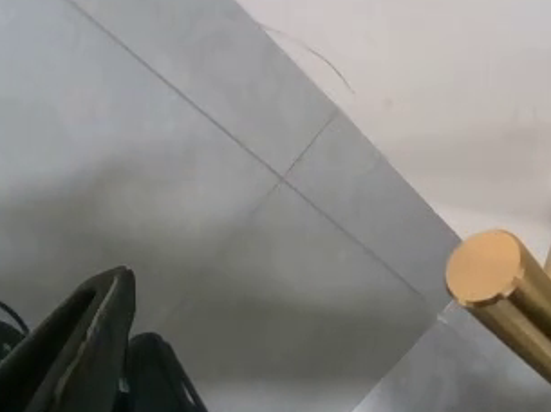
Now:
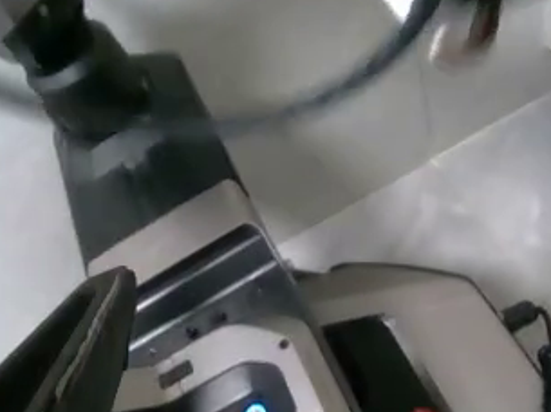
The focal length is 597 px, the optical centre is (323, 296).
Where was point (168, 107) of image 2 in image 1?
[154, 402]
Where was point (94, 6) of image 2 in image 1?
hidden
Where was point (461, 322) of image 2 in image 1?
out of view
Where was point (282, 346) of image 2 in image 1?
out of view
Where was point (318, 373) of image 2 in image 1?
out of view
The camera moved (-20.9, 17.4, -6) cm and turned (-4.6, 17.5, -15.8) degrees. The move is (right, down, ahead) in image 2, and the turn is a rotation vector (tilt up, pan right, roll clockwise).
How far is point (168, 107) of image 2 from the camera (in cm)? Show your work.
Same point in image 1: (154, 402)
Lens distortion: small
Corrected for the turn = (154, 402) rotated by (4.6, -17.5, 15.8) degrees = (-85, 281)
Parallax in x = -85 - 168 = -253 px
Pixels from centre = -85 - 323 = -408 px
Depth = (focal length × move right - pixels from centre × move ahead) / parallax = (597 × (-20.9) - (-408) × (-6)) / (-253) = (-12477.3 - 2448) / (-253) = -14925.3 / (-253) = 59.0 cm
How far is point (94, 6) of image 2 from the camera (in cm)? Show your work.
Same point in image 1: hidden, so can't triangulate
Depth by eye ≈ 62.3 cm
